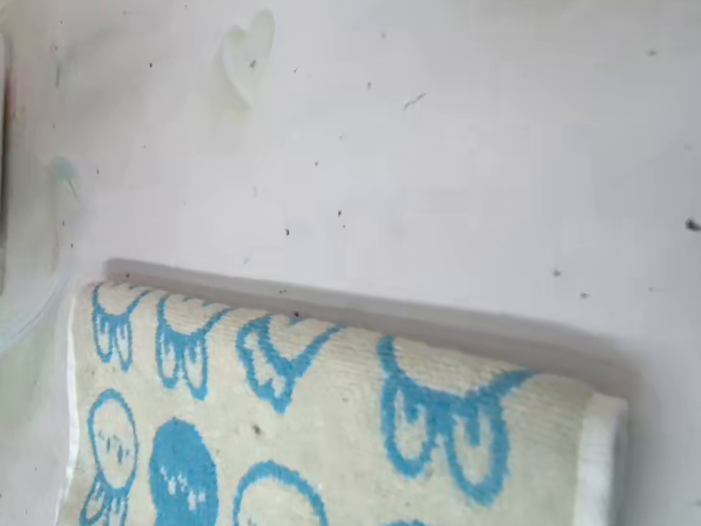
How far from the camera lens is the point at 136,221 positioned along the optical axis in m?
0.314

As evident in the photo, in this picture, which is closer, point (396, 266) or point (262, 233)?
point (396, 266)

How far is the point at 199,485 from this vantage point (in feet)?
0.815

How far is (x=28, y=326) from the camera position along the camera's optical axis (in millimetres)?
410

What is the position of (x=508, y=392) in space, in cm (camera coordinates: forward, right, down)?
(16.6, 3.6, 2.9)

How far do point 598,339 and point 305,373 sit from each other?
3.35 inches

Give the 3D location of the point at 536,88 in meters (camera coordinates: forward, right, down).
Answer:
(0.176, 0.046, -0.042)

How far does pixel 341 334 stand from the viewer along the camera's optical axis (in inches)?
8.03

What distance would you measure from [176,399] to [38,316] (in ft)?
0.635

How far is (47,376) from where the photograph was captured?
1.264ft

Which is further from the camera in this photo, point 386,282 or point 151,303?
point 151,303

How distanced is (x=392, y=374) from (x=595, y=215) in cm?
6.5

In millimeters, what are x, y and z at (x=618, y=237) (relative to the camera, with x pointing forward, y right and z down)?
(164, 60, -6)

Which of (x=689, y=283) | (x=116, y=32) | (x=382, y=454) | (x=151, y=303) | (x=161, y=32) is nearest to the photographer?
(x=689, y=283)

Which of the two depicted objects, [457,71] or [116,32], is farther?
[116,32]

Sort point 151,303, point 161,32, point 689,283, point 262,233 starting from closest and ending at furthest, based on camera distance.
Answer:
point 689,283 < point 262,233 < point 151,303 < point 161,32

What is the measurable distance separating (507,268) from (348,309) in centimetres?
5.8

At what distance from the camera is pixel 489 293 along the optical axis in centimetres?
18.5

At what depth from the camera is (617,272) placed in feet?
0.538

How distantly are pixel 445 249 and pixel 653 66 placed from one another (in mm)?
66

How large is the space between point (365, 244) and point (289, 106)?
60mm

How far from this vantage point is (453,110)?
19.3 cm

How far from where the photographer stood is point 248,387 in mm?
227
